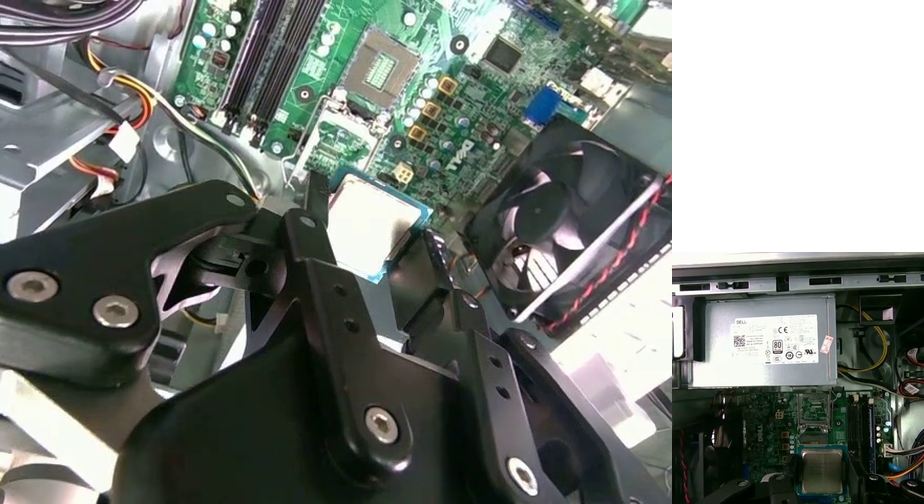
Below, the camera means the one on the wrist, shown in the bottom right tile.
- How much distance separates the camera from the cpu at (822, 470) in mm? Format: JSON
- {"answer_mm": 150}
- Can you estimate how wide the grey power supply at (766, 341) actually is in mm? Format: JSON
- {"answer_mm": 78}
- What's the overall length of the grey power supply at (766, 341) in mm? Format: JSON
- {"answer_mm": 116}
